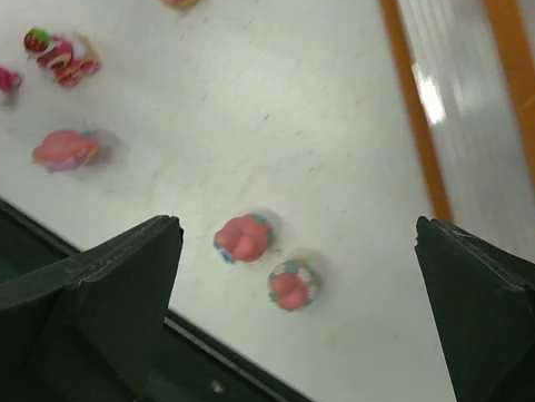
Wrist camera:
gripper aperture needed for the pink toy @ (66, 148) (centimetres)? 3.8 cm.
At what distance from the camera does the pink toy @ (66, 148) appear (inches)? 16.0 in.
